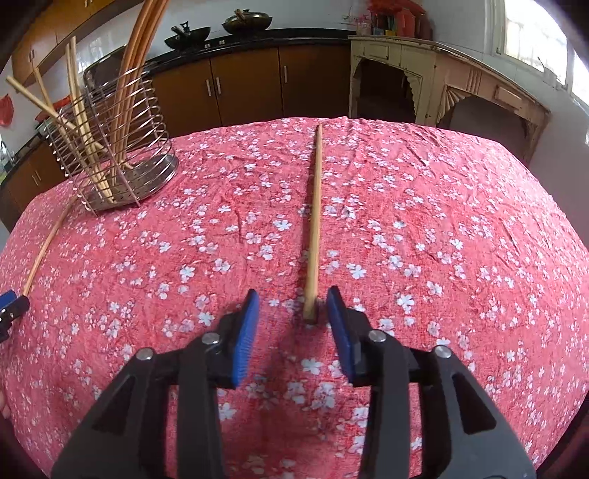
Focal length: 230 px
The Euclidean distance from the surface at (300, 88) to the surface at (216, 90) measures 469 mm.
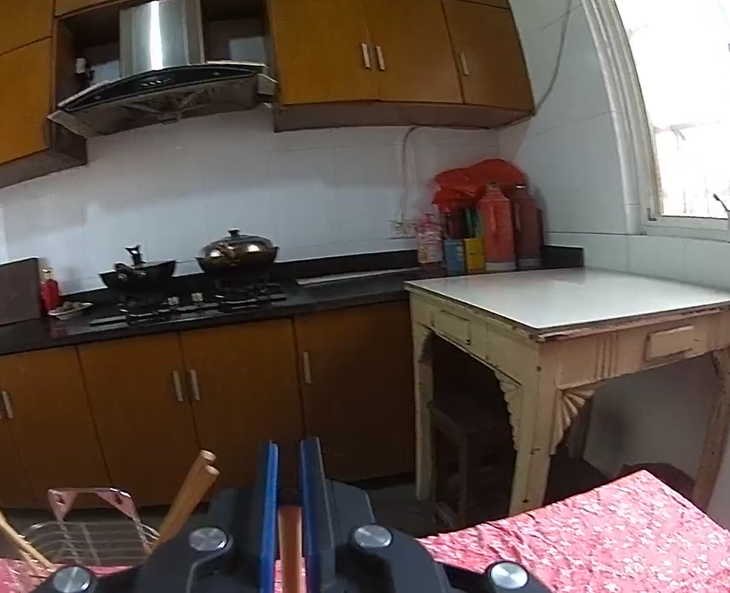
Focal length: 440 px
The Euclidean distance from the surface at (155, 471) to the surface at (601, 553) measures 1423 mm.
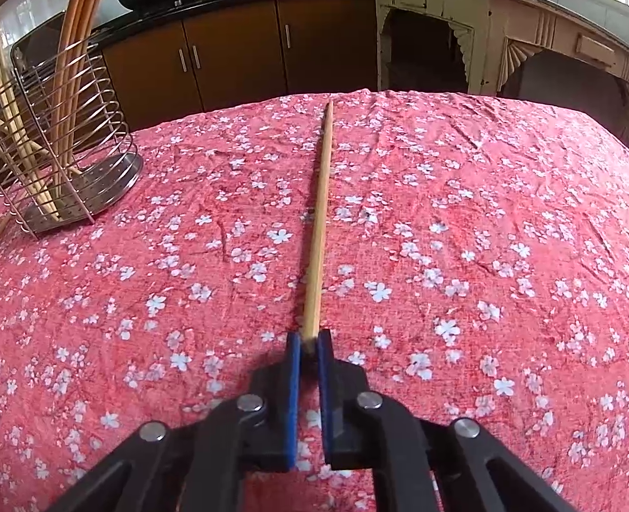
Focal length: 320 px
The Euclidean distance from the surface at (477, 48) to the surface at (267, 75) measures 901 mm.
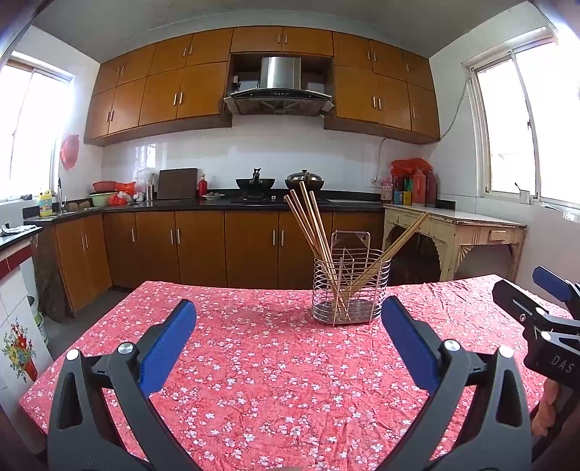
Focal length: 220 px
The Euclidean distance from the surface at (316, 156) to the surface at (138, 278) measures 1886 mm.
